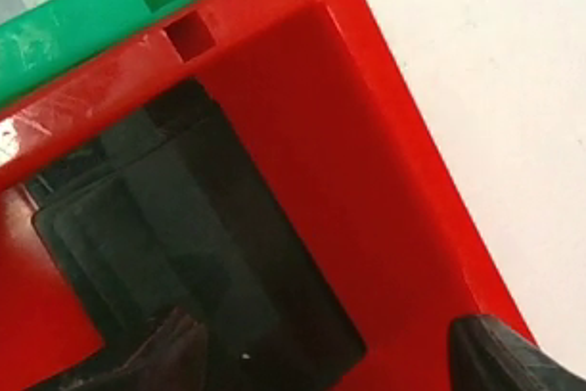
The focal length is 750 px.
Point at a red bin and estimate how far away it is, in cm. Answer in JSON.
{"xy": [403, 181], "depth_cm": 15.0}
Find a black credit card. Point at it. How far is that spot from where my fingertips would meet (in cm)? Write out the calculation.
Where the fingertips would meet: at (325, 326), depth ~ 14.9 cm
Black credit card: at (207, 278), depth ~ 20.5 cm
Forward = object depth - fingertip depth = 20.5 - 14.9 = 5.6 cm
Right of the fingertips ~ -3.3 cm
Down from the fingertips ~ -0.6 cm
Distance = sqrt(forward**2 + right**2 + down**2) = sqrt(5.6**2 + (-3.3)**2 + (-0.6)**2) = 6.5 cm
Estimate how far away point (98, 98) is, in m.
0.120
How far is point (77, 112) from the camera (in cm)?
11.9
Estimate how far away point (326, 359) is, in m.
0.222
